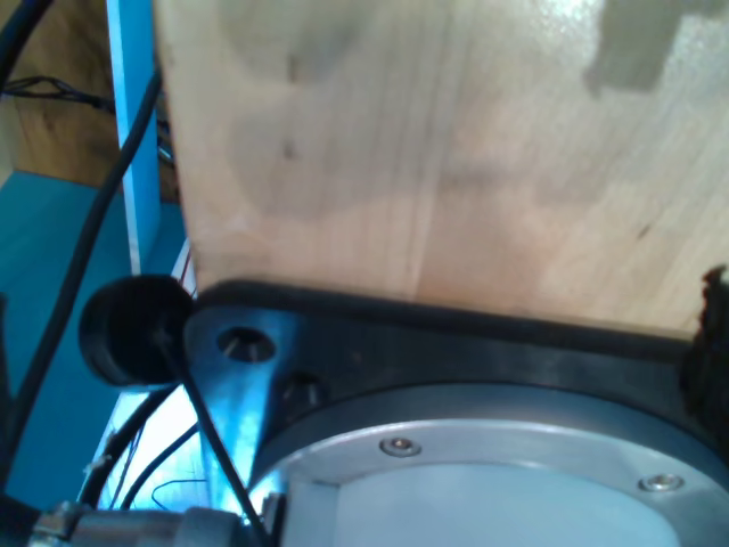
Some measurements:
How far is the black base plate at (457, 342) from me, looking through this camera?

About 128 mm.

the depth at the wooden board at (433, 148)?

About 102 mm.

Estimate the distance between the camera and point (365, 503).

About 143 mm.

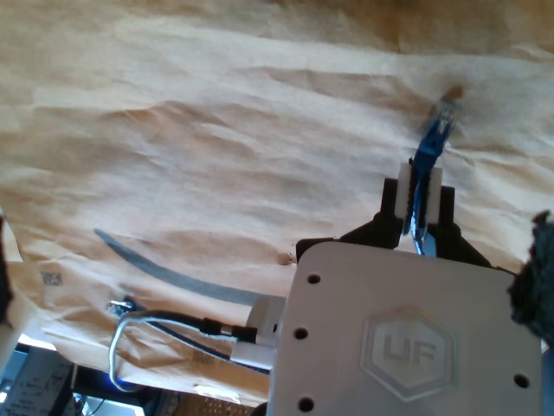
How far is point (164, 74) from me, looking through this camera?

About 281 mm.

the depth at point (181, 101)?

About 301 mm.

Estimate the distance between the camera and point (126, 237).

About 432 mm.

